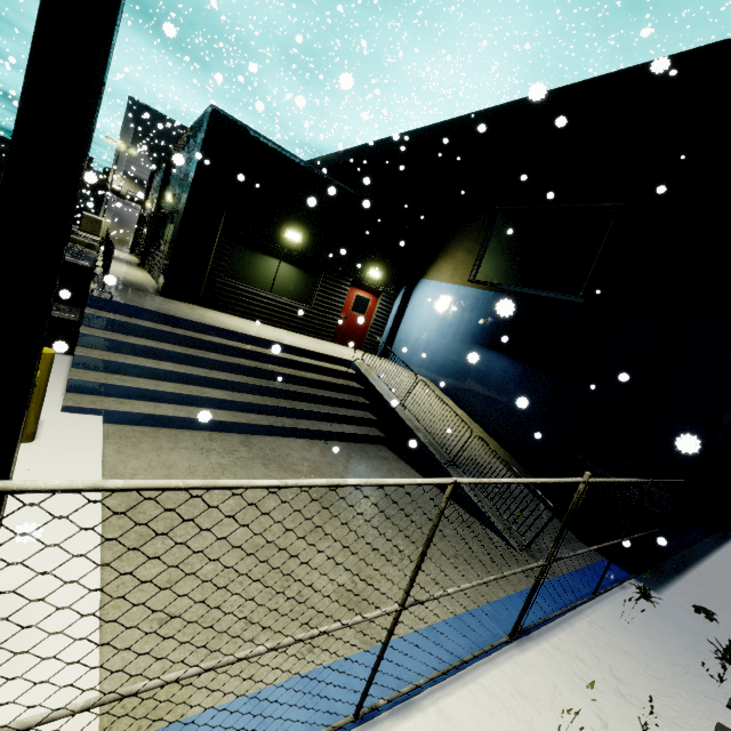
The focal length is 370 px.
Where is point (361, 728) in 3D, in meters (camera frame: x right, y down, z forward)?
(-0.03, 2.78, 2.81)

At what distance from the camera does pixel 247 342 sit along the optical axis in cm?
909

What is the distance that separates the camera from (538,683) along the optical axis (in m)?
3.81

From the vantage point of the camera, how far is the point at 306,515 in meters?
5.20

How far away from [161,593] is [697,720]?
581cm

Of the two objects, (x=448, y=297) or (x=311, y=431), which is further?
(x=448, y=297)

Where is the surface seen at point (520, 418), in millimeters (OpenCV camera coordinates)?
(4387, 1505, 10359)

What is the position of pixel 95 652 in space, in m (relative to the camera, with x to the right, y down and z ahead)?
(-1.88, 2.00, 2.54)

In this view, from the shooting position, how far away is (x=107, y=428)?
5.56m

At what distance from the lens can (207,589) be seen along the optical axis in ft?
11.4

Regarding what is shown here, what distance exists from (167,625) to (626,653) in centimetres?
559

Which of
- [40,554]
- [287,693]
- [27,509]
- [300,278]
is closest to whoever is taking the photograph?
[287,693]

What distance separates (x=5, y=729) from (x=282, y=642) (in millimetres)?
1148

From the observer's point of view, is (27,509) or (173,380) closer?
(27,509)

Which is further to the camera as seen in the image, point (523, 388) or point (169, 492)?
point (523, 388)

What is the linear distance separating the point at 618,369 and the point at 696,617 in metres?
4.92

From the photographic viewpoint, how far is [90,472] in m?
4.29

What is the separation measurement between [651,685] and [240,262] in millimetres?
12100

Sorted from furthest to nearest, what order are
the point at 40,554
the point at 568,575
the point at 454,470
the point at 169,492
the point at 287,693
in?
the point at 454,470
the point at 568,575
the point at 169,492
the point at 40,554
the point at 287,693

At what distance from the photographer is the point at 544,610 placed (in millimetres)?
5020

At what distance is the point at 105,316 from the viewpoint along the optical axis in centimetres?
691

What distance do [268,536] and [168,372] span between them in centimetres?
399

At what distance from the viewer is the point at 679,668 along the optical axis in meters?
4.84
